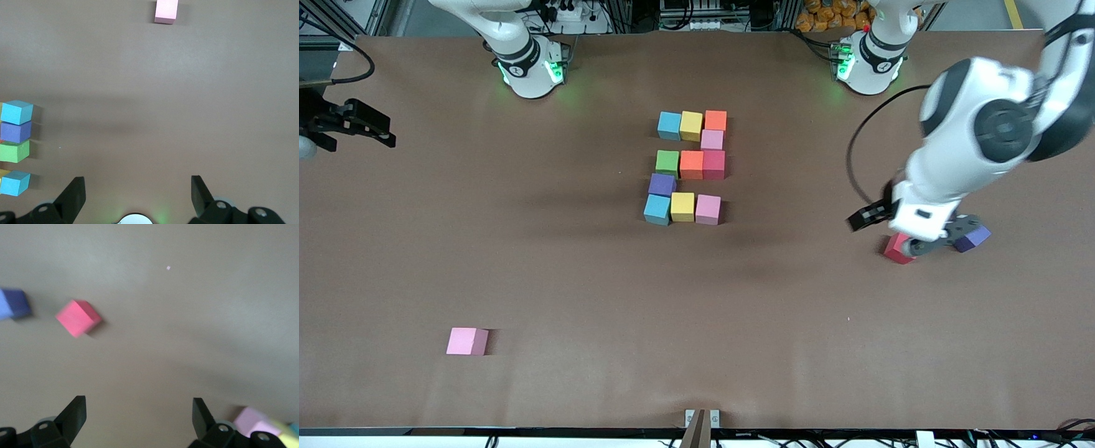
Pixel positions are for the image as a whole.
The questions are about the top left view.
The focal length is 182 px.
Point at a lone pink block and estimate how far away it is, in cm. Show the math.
Position in the image: (166, 11)
Edge pixels: (156, 10), (176, 12)
Apparent size = √((176 - 156)² + (12 - 10)²) = 20 px
Actual size ≈ 5.8 cm
Distance = focal length × actual size / apparent size = 182 × 5.8 / 20 = 52.8 cm
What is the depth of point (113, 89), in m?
0.611
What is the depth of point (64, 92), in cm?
61.3
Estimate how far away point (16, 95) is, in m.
0.614
